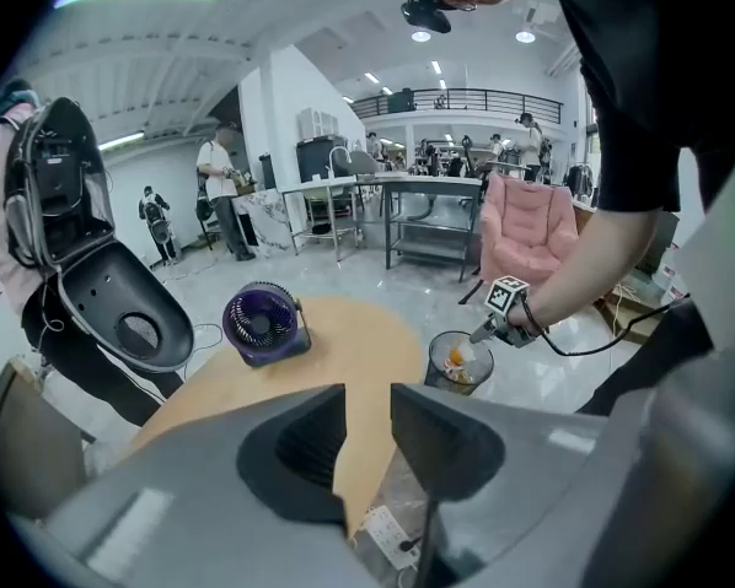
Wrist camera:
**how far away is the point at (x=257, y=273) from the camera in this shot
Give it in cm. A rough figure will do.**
around 185cm

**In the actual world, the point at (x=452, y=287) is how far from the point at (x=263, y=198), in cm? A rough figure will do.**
around 224cm

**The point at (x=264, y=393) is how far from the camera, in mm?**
around 334mm

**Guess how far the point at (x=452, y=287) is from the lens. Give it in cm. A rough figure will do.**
around 139cm

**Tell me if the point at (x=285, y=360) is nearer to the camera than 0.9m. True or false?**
true

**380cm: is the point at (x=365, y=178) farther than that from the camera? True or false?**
false

